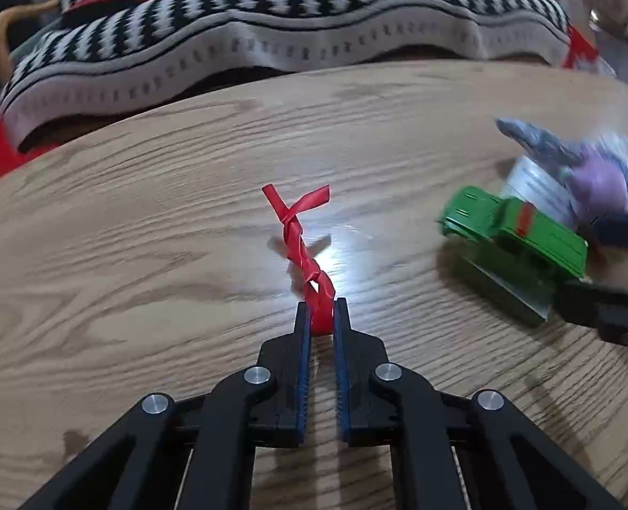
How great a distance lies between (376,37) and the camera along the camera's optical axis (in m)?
0.585

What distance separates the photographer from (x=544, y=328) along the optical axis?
5.26 inches

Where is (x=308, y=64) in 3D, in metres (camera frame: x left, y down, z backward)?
(0.012, -0.391, -0.598)

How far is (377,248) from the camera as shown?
167mm

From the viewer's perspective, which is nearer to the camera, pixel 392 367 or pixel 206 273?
pixel 392 367

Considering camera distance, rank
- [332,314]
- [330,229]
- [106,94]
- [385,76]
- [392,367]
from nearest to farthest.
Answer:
[392,367], [332,314], [330,229], [385,76], [106,94]

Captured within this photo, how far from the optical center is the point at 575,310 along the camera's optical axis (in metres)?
0.095

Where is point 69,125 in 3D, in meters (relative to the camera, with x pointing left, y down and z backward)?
(0.544, -0.273, -0.533)

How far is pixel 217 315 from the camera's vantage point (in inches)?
5.87

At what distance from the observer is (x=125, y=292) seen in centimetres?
15.7

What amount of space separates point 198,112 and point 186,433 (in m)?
0.258

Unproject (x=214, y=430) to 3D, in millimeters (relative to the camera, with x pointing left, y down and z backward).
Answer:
(22, 39, -62)

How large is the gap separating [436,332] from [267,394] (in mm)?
91

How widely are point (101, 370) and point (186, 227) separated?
9.5 centimetres

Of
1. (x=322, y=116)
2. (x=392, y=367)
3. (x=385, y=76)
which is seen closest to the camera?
(x=392, y=367)

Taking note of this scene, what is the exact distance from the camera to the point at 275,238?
0.173 meters

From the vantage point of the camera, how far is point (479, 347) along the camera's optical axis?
133 mm

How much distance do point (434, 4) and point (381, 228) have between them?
69.7cm

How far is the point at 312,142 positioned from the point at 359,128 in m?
0.038

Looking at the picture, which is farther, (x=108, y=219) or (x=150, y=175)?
(x=150, y=175)

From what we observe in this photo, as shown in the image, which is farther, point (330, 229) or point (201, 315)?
point (330, 229)

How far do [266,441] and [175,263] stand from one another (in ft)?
0.403

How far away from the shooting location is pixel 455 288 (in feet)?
0.495
